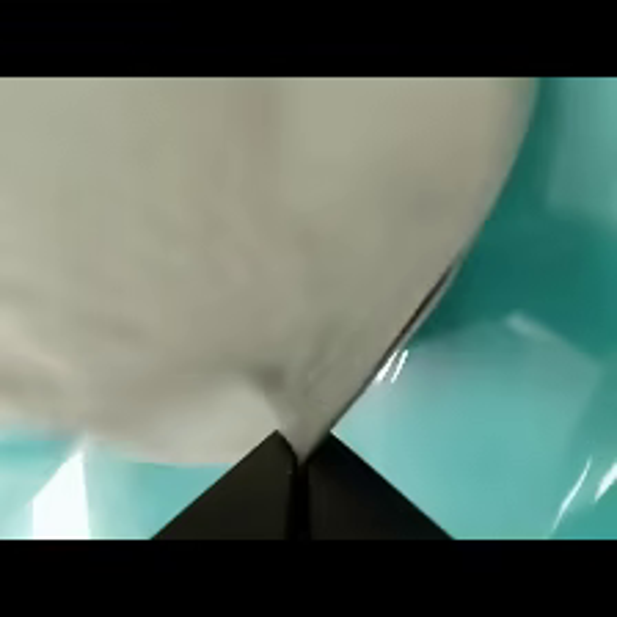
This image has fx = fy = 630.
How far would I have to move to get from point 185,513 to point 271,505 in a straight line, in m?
roughly 0.016 m

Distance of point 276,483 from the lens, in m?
roughly 0.126 m

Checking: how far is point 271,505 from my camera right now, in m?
roughly 0.116 m

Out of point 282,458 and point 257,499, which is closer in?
point 257,499

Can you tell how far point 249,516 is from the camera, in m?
roughly 0.111 m

